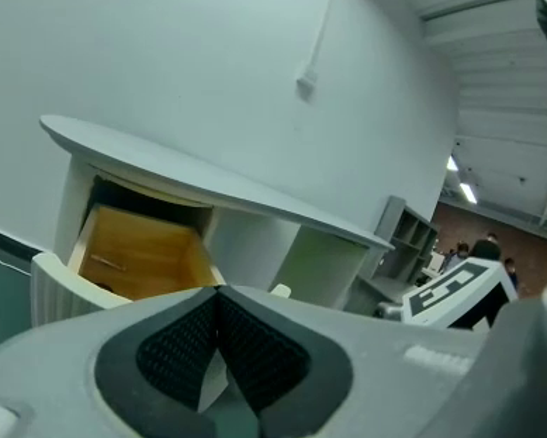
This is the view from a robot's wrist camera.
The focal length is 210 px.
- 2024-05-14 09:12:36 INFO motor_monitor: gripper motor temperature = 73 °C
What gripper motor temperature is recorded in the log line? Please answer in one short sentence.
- The recorded gripper motor temperature is 73 °C.
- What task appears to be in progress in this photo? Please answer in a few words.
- Opening or closing a drawer.
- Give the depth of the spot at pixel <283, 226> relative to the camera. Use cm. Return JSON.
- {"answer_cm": 112}
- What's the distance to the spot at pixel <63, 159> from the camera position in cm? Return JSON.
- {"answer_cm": 55}
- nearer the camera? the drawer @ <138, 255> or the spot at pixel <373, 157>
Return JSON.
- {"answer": "drawer @ <138, 255>"}
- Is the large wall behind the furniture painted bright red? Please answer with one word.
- No
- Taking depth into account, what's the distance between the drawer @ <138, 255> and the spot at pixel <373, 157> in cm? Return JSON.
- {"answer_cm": 137}
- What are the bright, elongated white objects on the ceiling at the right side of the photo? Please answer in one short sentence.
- They are ceiling lights.
